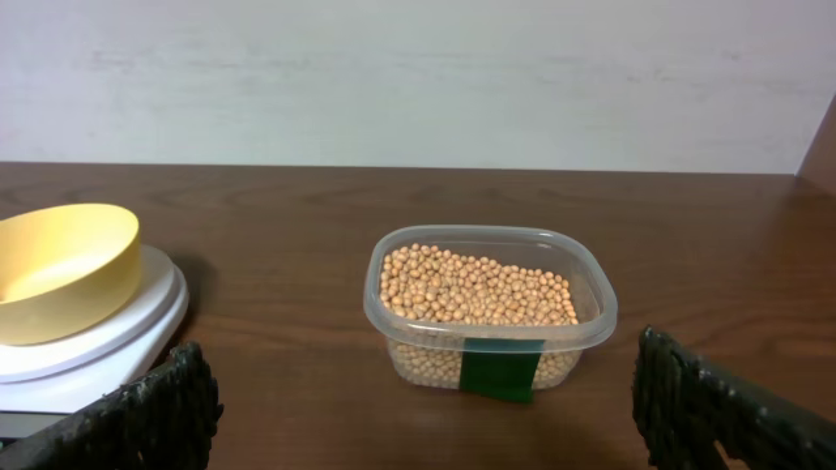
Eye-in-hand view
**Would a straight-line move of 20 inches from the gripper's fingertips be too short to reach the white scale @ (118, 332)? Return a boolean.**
false

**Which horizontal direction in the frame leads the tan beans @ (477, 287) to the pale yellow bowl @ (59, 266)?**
left

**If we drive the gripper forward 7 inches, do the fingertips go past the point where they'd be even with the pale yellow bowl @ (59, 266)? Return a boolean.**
false

